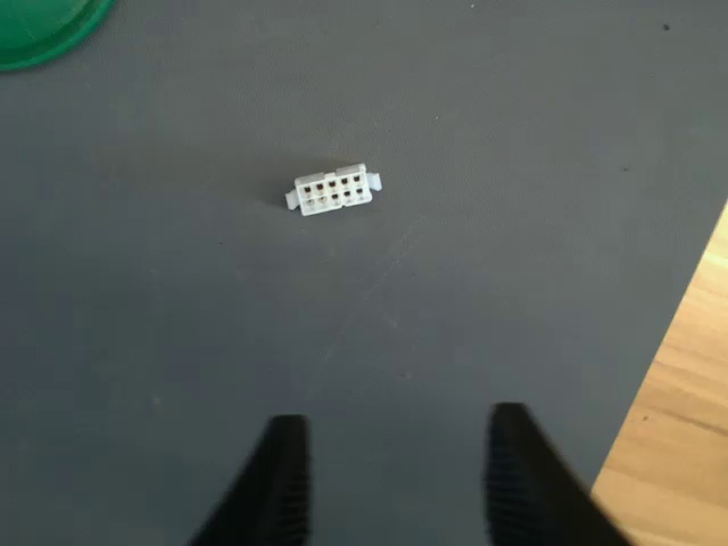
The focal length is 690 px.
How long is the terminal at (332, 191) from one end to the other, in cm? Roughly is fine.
It's about 3 cm long.
